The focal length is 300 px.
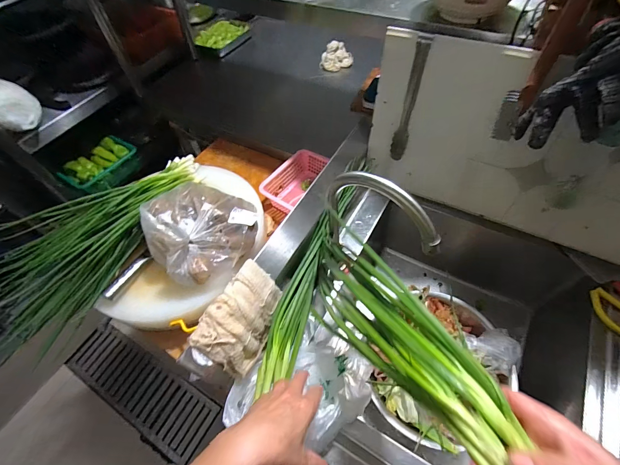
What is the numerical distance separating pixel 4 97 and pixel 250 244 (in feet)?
2.437

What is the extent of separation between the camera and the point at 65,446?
1099 millimetres

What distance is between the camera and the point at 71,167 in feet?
3.321

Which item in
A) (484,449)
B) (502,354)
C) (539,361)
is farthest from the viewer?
(539,361)

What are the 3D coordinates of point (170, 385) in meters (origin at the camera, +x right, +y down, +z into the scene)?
(-0.577, 0.633, 1.261)

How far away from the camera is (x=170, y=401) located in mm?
1220

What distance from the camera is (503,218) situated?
2.015ft

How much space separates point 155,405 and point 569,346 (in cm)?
137.5

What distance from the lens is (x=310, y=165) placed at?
83.9 centimetres

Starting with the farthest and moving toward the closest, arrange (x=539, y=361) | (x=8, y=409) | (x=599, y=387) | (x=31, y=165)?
1. (x=8, y=409)
2. (x=31, y=165)
3. (x=539, y=361)
4. (x=599, y=387)

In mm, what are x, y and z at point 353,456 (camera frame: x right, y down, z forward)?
(61, 310, 422)

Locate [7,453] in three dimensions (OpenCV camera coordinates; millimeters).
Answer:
(-1059, 774, 1065)

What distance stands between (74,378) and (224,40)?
4.764ft

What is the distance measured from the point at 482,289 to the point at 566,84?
1.753ft

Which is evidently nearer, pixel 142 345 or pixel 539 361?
pixel 539 361

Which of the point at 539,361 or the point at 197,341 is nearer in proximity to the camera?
the point at 197,341

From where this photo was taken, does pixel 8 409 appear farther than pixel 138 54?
Yes

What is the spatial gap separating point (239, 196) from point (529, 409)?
0.601 meters

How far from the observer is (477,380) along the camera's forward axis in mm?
247

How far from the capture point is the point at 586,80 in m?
0.342

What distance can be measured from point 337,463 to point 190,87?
4.133ft

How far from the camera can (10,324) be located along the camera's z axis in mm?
1047

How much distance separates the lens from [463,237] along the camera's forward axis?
2.549ft
